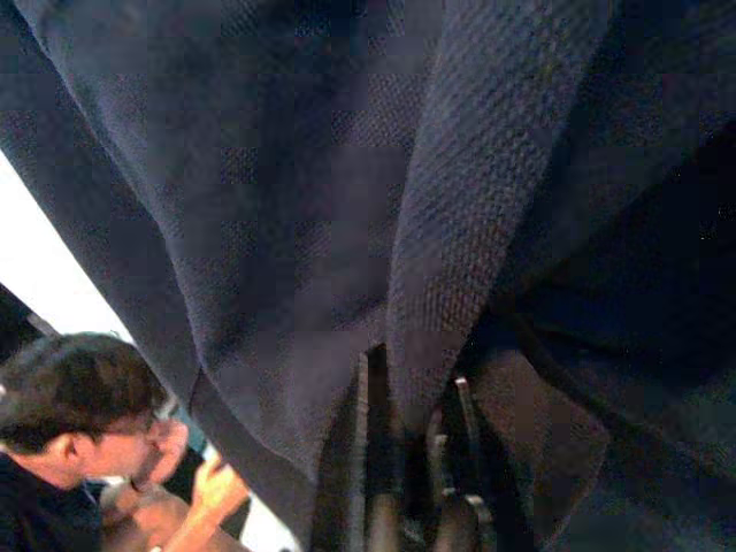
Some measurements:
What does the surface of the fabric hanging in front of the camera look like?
It has a fine, bumpy woven or knit texture.

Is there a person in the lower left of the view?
Yes, a person is partly visible in the lower left corner.

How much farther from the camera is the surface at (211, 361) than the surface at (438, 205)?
0.063 meters

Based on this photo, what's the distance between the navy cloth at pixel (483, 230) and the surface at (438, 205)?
0.007 meters

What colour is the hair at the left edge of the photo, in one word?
Black

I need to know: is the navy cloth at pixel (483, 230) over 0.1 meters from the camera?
Nope

